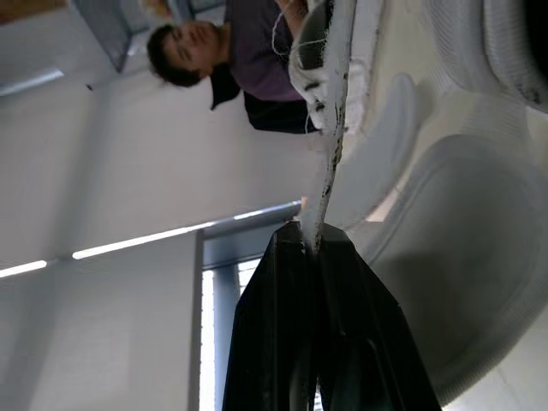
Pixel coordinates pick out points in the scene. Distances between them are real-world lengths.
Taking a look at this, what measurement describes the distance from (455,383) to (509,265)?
0.035m

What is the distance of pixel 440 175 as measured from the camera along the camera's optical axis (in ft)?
0.417

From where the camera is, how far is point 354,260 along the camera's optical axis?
72 mm

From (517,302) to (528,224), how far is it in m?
0.024

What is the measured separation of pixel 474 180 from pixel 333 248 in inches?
2.80

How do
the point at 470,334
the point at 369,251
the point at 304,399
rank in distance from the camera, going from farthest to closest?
the point at 369,251 → the point at 470,334 → the point at 304,399

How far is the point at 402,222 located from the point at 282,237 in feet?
0.222

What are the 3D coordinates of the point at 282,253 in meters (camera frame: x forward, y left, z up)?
(0.073, -0.001, -0.011)

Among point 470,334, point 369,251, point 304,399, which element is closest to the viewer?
point 304,399

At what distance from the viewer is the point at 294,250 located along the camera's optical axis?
0.245 feet

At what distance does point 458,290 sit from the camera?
0.093 m

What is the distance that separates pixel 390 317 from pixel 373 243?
0.074m

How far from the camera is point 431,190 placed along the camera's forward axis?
0.126 metres

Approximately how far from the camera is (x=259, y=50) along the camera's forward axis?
0.979m

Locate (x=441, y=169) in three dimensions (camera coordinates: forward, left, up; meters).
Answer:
(0.129, -0.063, 0.013)

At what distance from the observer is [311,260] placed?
7.5 cm

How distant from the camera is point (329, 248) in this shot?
0.244 feet

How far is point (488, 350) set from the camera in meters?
0.082

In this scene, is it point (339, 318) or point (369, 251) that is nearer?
point (339, 318)

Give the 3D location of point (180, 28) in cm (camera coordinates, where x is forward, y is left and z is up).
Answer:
(97.3, 27.7, 51.0)

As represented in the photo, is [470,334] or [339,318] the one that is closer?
[339,318]

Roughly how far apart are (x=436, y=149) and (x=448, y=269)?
6.2 cm
